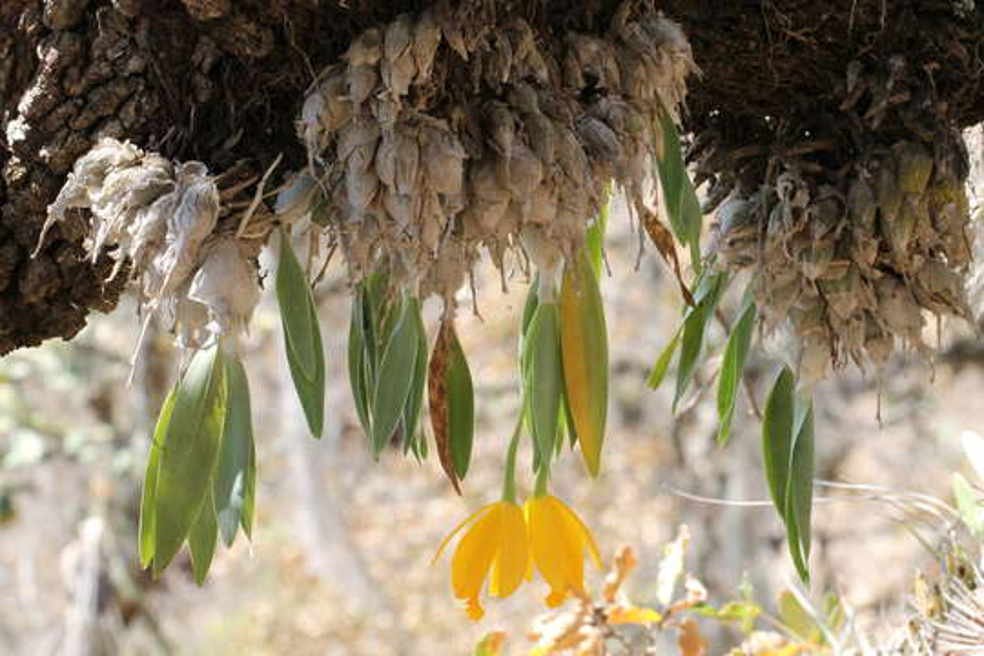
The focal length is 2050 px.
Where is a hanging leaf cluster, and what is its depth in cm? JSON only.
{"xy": [199, 465], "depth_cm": 107.5}
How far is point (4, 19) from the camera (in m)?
1.113
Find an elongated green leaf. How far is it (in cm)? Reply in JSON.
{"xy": [188, 452], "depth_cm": 107.7}
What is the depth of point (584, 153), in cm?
108.0
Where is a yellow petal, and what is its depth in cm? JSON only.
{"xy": [547, 547], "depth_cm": 117.9}
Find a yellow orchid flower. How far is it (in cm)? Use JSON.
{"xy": [489, 554], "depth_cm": 118.0}
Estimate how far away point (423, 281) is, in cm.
108.9
